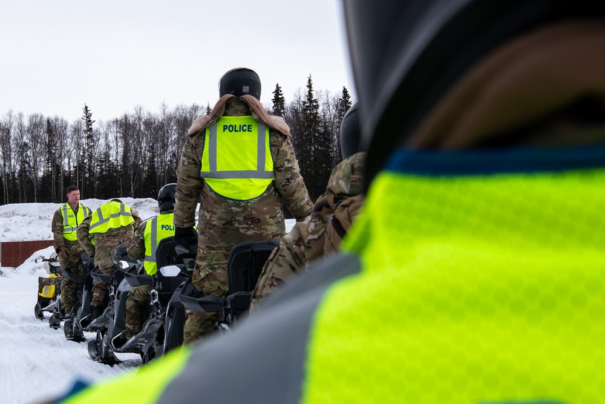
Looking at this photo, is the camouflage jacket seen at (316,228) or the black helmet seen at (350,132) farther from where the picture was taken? black helmet
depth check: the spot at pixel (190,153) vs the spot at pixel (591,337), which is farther spot at pixel (190,153)
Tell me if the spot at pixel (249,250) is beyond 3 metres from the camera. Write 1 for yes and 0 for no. 1
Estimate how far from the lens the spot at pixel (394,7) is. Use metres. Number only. 2.35
